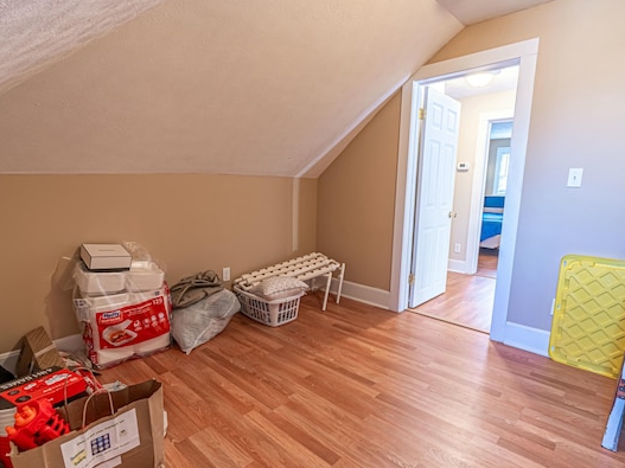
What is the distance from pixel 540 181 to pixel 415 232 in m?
1.02

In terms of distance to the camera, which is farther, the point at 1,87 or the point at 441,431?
the point at 441,431

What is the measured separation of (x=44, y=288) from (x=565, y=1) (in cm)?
359

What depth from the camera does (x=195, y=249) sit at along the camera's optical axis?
8.84ft

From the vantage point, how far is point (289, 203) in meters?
3.34

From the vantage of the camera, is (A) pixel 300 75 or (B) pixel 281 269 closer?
(A) pixel 300 75

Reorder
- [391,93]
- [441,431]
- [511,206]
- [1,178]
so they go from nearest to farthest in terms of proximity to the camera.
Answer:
[441,431]
[1,178]
[511,206]
[391,93]

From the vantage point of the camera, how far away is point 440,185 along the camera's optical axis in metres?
3.22

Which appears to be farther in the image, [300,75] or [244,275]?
[244,275]

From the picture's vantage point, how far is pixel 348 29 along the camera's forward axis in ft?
6.53

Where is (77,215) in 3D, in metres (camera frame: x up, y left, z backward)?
(0.12, 1.46, -2.13)

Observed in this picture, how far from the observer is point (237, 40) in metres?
1.77

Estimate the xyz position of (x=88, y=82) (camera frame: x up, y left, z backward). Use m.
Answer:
(0.71, 1.05, -1.60)

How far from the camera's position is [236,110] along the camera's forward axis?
7.28 ft

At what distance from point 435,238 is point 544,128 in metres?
1.37

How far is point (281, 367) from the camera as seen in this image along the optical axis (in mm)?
2090

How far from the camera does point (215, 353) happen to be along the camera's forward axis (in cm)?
224

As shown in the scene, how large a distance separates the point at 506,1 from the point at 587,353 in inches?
88.7

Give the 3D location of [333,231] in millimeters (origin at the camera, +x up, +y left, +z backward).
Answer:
(22, -218, -3440)

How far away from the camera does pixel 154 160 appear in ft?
7.53

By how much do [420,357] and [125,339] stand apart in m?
1.88

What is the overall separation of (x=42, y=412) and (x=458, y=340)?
241 centimetres

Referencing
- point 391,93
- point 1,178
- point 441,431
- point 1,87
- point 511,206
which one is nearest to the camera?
point 1,87
